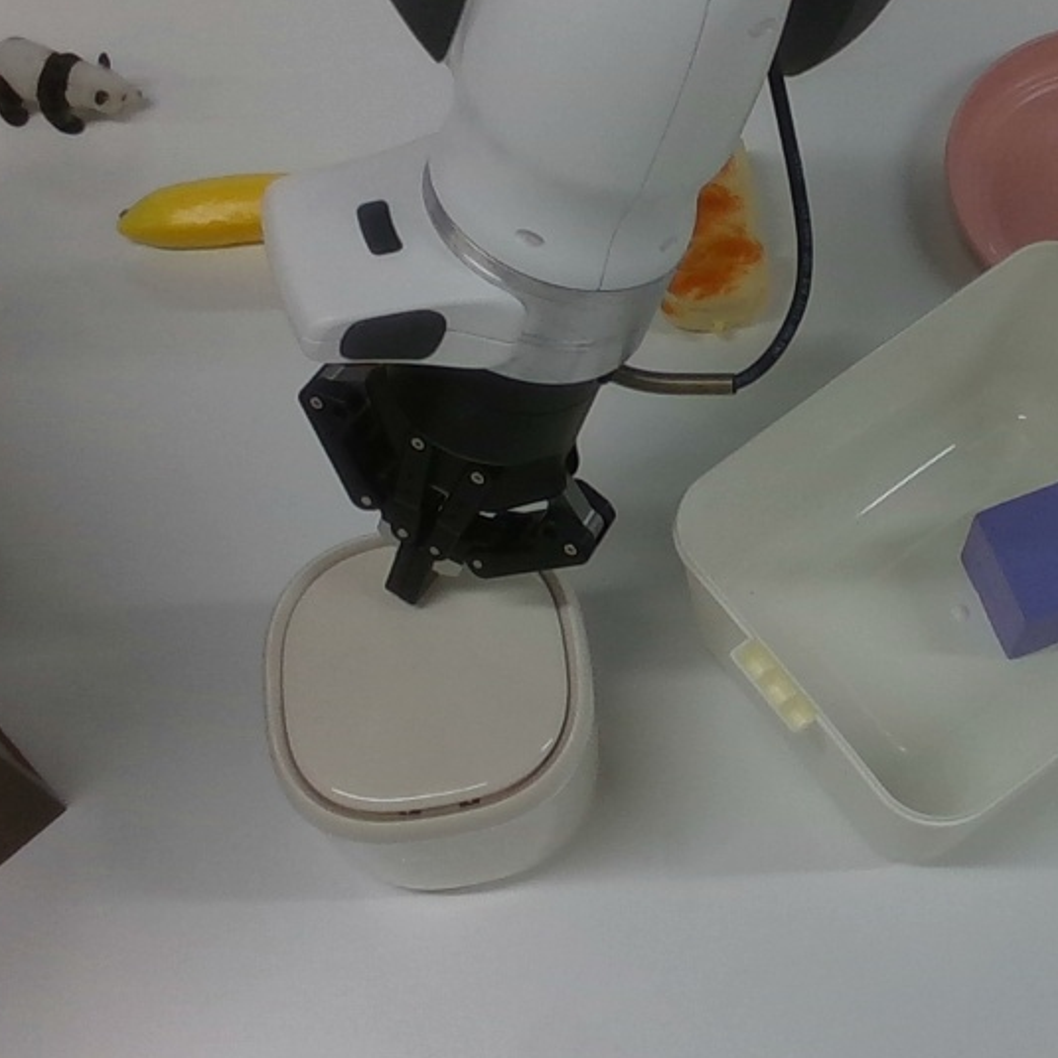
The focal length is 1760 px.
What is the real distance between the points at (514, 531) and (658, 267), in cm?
18.6
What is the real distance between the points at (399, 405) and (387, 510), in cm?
8.7
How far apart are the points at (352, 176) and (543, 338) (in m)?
0.080
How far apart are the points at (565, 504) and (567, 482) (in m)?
0.008
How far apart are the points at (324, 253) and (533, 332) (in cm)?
6.8
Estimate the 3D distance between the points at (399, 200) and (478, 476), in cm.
12.6
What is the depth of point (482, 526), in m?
0.697
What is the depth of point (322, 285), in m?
0.535
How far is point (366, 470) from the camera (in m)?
0.681
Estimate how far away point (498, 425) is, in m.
0.600
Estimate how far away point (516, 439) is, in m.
0.606
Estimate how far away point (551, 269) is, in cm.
53.4
